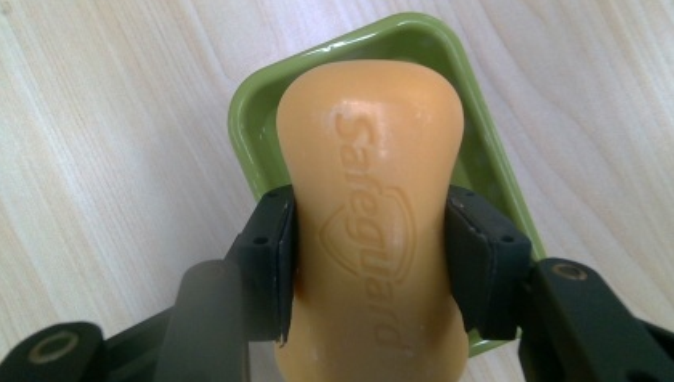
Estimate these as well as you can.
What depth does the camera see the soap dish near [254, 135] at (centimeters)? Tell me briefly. Depth: 13 cm.
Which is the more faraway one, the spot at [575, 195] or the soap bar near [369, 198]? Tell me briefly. I'd go with the spot at [575, 195].
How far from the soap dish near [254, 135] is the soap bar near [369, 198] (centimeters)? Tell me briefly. roughly 7 cm
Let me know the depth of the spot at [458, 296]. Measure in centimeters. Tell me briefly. 8 cm from the camera.
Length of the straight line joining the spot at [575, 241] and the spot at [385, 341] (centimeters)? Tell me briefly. 13 cm or so.
